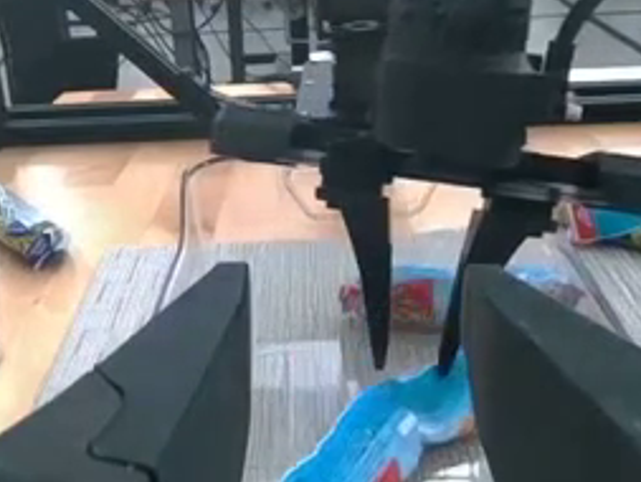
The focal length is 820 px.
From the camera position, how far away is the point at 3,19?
0.743m

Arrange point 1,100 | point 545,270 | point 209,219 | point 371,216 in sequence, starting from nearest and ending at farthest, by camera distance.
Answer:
point 371,216 < point 545,270 < point 209,219 < point 1,100

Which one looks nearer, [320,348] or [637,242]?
[320,348]

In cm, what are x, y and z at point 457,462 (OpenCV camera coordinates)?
(5.6, 9.0, 34.5)

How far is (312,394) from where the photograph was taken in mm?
397

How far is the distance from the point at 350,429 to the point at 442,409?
1.71 inches

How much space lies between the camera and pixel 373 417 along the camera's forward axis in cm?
33.7

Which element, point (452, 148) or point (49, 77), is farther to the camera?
point (49, 77)

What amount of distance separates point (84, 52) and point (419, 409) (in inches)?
23.41

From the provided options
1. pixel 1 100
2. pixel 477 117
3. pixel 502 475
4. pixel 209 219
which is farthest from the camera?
pixel 1 100

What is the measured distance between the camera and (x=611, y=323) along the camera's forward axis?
443mm

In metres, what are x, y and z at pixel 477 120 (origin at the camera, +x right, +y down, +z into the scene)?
(0.053, -0.041, 0.278)

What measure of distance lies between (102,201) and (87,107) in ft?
0.637

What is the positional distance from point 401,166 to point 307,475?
0.402 feet

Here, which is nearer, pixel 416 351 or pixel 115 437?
pixel 115 437

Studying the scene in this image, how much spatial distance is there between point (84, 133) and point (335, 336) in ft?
1.390

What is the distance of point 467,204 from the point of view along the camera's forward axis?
1.977 feet

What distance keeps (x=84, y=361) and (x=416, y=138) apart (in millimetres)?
237

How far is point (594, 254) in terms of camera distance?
1.698ft

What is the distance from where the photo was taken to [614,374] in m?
0.076

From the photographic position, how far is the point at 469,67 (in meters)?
0.274

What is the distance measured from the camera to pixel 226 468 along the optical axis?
0.270 feet

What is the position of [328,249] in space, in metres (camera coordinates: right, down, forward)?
(0.005, 0.005, 0.540)
